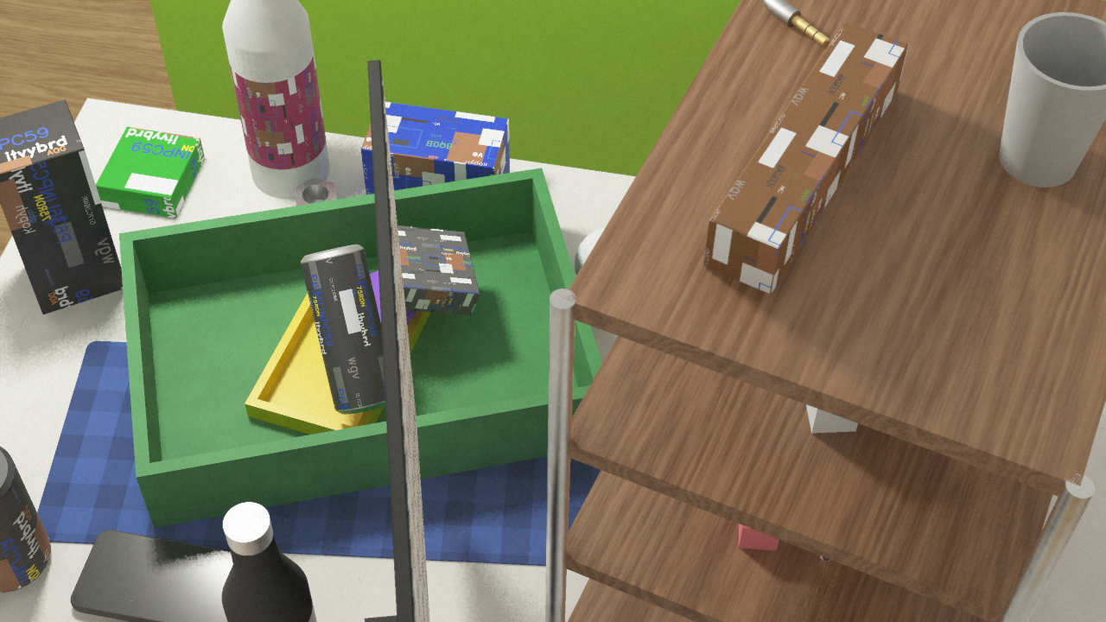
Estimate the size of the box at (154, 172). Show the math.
Physical span ≈ 8.3 cm
Edges: (106, 164), (194, 179)
Span in the image = √((194 − 106)² + (179 − 164)²) = 89 px
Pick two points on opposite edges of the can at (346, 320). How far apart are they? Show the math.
Physical span ≈ 13.4 cm
Edges: (330, 250), (368, 410)
Span in the image = √((368 − 330)² + (410 − 250)²) = 164 px
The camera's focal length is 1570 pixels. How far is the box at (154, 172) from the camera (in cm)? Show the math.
Depth = focal length × physical span ÷ span in the image = 1570 × 8.3 ÷ 89 = 146.4 cm
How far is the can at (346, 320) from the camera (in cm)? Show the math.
Depth = focal length × physical span ÷ span in the image = 1570 × 13.4 ÷ 164 = 128.3 cm
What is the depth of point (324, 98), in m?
1.814
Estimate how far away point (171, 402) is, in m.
1.353
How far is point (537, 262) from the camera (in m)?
1.458
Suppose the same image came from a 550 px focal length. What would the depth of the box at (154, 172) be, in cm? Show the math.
Depth = focal length × physical span ÷ span in the image = 550 × 8.3 ÷ 89 = 51.3 cm
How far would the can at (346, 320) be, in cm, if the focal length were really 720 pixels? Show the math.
Depth = focal length × physical span ÷ span in the image = 720 × 13.4 ÷ 164 = 58.8 cm
